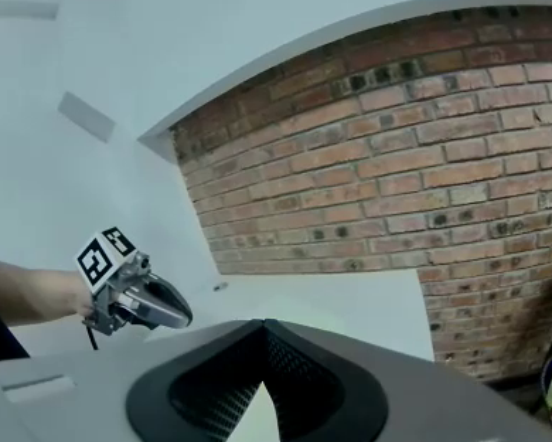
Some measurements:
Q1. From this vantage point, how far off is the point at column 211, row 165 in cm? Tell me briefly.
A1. Roughly 76.2 cm from the viewpoint.

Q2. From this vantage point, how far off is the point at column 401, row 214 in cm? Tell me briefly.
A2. Roughly 55.9 cm from the viewpoint.

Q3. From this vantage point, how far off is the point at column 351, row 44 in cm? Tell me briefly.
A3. Roughly 45.0 cm from the viewpoint.

